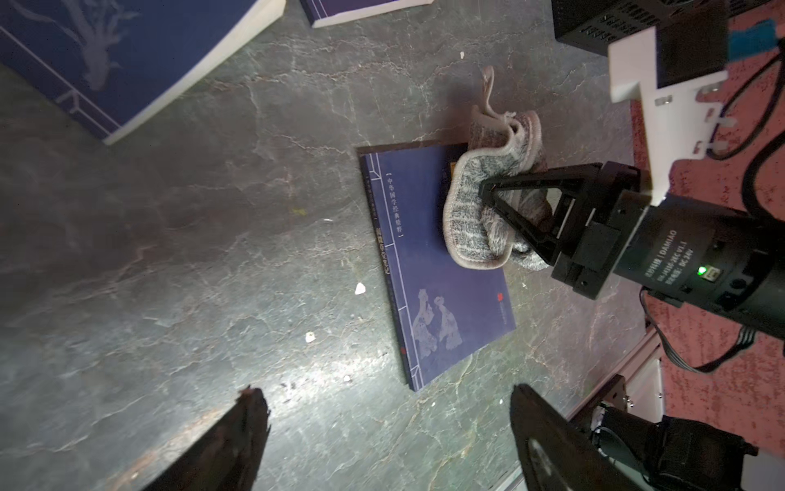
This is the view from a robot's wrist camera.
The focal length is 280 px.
**Question:** With x right, y down, z forward as the camera axes, give the position of the book relative to the gripper's fingertips in cm.
**Answer:** (4.8, -2.3, 15.4)

